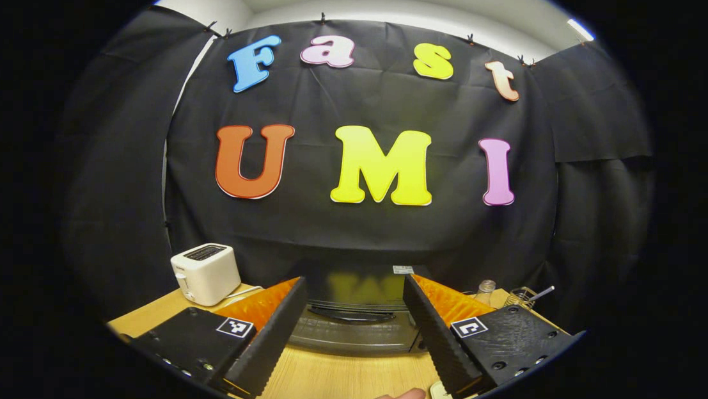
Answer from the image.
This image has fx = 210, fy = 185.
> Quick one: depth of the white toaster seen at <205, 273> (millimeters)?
Looks like 407 mm.
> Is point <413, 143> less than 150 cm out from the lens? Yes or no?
yes
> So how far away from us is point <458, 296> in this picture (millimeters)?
Close to 102 mm.
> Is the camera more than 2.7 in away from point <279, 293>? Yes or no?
yes
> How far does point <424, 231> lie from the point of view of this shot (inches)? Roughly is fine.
Somewhere near 26 in.
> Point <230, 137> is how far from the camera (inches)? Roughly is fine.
Somewhere near 25 in.
